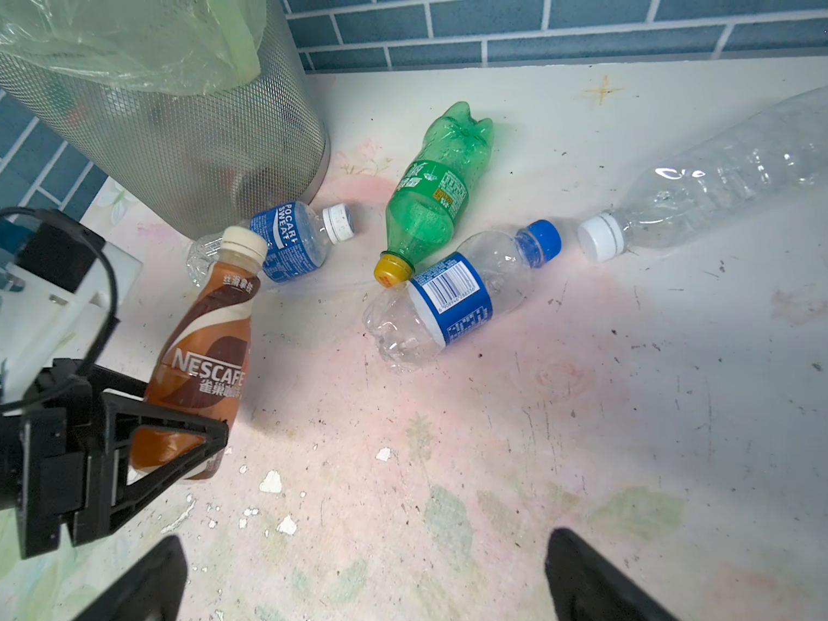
### In photo terms, if a rope tied to the round grey-green plastic bin located at (224, 155) is pulled leftwards, does the round grey-green plastic bin located at (224, 155) move away from the centre or toward the centre?
Away from the centre.

### Is a rightward move in the image the correct choice for getting from the yellow cap located at (394, 270) to the brown bottle located at (198, 378)?
No.

### With only leftward moves allowed in the camera's view, which of the white cap located at (600, 236) or the brown bottle located at (198, 378) should be moved to close the gap between them?
The white cap.

